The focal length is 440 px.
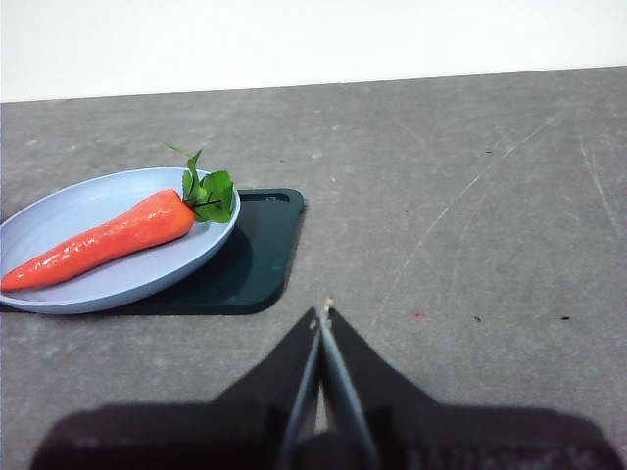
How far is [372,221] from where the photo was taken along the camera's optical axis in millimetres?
385

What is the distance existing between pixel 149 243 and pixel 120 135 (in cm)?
33.6

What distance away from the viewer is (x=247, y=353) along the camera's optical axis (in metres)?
0.28

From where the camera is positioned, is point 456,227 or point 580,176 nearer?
point 456,227

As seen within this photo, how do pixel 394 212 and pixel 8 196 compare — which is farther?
pixel 8 196

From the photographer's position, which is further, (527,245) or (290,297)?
(527,245)

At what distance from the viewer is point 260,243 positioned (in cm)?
36.5

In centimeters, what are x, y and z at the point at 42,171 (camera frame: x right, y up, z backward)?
(-33.8, 7.5, -53.9)

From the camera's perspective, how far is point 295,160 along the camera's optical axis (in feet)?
1.65

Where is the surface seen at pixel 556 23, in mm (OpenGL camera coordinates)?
(349, 311, -655)

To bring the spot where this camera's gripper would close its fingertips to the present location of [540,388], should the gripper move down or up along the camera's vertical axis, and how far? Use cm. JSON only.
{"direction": "down", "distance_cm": 5.3}

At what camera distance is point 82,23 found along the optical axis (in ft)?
2.35

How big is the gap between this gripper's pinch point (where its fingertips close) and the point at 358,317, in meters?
0.17

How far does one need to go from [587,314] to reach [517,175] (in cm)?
18.6

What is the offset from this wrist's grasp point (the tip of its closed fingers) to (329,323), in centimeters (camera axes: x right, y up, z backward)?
(0.1, 0.6, 0.6)

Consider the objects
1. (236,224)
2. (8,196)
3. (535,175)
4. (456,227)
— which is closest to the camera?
(456,227)

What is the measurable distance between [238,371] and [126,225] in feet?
0.50

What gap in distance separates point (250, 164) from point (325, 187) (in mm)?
110

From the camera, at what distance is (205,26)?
705 mm

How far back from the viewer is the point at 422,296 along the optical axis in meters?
0.30

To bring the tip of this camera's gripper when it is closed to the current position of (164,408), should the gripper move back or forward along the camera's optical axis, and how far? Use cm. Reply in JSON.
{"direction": "back", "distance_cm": 6.6}

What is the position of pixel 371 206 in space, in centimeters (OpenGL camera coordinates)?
(4.7, 2.6, -40.7)

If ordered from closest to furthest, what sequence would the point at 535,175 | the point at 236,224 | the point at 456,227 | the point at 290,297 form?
the point at 290,297
the point at 456,227
the point at 236,224
the point at 535,175

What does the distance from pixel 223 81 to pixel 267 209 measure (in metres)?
0.43

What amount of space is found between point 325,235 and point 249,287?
8.8 centimetres

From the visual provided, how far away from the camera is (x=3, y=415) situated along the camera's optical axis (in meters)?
0.25

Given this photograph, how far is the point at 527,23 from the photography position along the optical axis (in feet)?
2.16
